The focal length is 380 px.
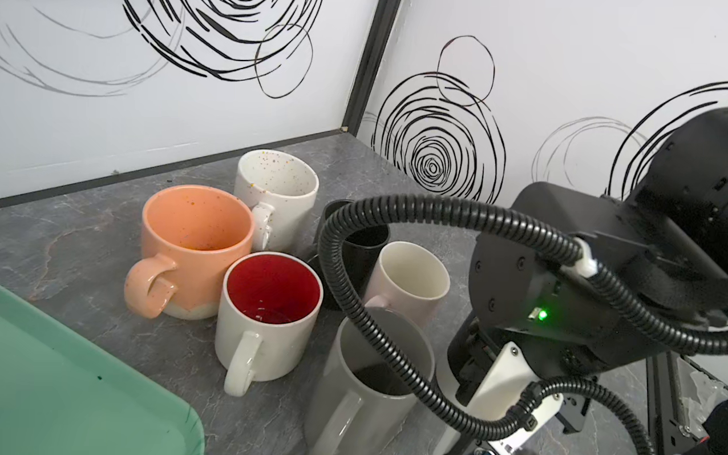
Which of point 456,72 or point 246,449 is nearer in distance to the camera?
point 246,449

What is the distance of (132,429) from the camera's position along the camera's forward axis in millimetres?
306

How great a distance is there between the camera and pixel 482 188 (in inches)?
30.30

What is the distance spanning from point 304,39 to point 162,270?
0.487 meters

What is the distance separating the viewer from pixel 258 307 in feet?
1.334

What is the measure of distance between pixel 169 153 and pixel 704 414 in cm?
88.5

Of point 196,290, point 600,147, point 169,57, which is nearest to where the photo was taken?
point 196,290

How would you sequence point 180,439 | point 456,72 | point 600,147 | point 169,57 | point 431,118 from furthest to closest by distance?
point 431,118
point 456,72
point 600,147
point 169,57
point 180,439

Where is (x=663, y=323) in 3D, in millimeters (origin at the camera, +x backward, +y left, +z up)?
(-137, -120, -36)

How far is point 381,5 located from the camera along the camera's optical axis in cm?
76.2

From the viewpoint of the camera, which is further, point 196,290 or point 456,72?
point 456,72

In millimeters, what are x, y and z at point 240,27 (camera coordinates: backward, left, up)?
(-578, 167, 261)

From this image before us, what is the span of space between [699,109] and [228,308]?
0.694 meters

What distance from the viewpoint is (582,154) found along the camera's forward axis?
642mm

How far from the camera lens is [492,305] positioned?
0.183m

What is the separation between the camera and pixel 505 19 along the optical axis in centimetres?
66.0

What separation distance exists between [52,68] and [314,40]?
37.4 centimetres

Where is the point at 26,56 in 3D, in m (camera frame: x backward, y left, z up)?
(-0.427, 0.321, 0.154)

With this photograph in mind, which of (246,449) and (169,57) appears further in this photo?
(169,57)

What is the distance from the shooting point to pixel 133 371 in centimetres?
32.2

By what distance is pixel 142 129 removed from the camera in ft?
1.800

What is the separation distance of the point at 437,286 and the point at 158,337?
269 mm

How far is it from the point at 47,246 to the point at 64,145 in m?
0.135
